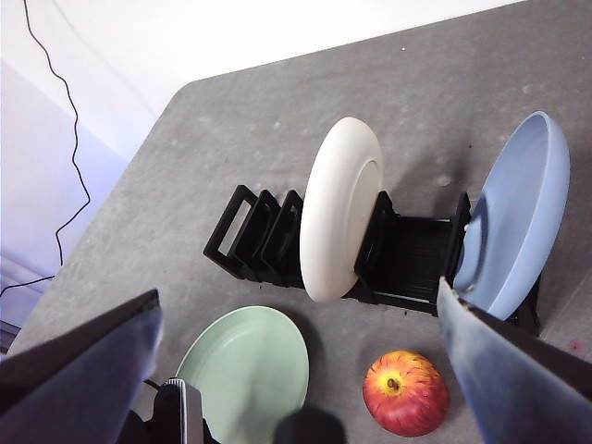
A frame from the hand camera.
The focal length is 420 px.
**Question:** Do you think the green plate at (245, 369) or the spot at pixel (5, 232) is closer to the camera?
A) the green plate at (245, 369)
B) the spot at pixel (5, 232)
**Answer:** A)

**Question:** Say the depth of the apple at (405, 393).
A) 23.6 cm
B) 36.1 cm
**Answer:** B)

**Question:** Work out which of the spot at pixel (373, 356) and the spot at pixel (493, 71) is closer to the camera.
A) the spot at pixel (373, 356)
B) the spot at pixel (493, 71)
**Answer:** A)

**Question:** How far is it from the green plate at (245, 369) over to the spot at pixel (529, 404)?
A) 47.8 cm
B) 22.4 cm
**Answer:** A)

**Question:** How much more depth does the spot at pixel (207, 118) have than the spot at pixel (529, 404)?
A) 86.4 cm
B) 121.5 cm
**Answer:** A)

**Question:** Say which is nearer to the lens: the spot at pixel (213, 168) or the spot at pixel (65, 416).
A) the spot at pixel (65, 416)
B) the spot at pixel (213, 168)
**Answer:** A)

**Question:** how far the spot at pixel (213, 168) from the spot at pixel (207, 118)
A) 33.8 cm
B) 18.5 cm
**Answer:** B)

